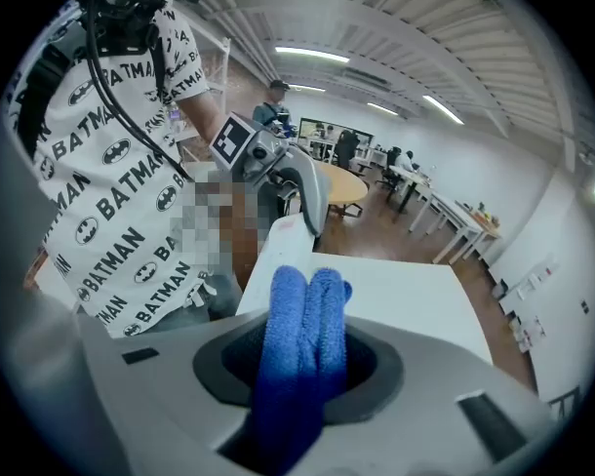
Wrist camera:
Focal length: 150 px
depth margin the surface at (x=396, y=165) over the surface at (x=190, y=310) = 276.9 cm
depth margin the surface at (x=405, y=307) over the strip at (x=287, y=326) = 30.3 cm
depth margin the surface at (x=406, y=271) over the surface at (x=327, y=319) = 40.9 cm
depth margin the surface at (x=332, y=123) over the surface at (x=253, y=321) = 449.0 cm
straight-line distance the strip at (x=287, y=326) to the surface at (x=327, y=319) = 2.1 cm
